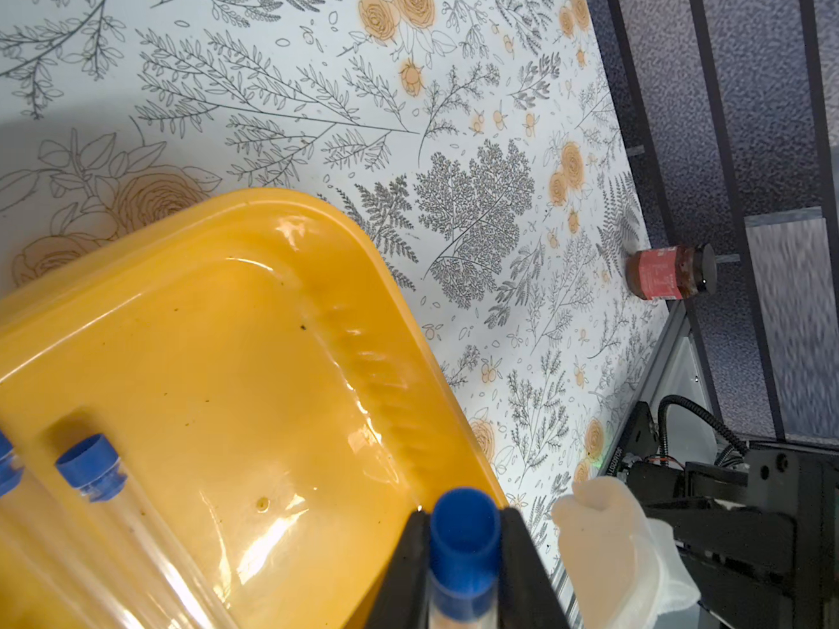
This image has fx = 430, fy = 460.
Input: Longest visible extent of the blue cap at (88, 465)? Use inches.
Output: 0.9in end to end.
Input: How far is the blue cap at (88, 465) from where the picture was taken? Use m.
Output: Estimated at 0.153m.
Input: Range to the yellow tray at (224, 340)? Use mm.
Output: 197mm or so.
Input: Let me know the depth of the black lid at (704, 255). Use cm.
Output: Close to 46.2cm.
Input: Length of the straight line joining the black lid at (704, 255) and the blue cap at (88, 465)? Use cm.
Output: Just about 51.0cm.
